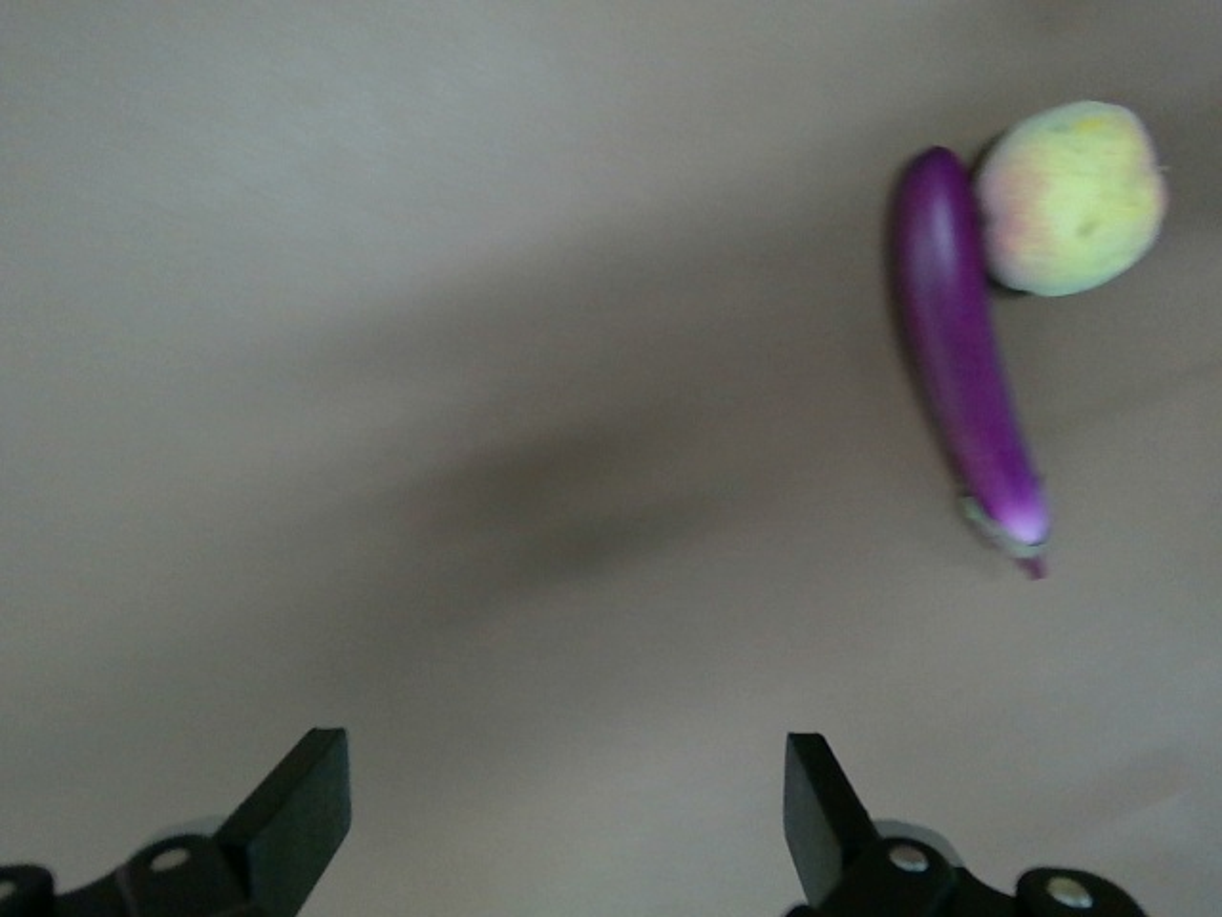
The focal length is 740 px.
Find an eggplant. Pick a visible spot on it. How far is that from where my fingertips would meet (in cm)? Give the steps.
Where the fingertips would meet: pixel (570, 746), depth ≈ 16.4 cm
Eggplant: pixel (936, 230), depth ≈ 33.2 cm
Forward = object depth - fingertip depth = 33.2 - 16.4 = 16.8 cm
Right of the fingertips ≈ 15.4 cm
Down from the fingertips ≈ -16.9 cm
Straight-line distance = √(forward² + right² + down²) = √(16.8² + 15.4² + (-16.9)²) = 28.4 cm
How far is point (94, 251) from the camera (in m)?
0.299
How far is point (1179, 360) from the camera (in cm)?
41.7
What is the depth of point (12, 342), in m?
0.304
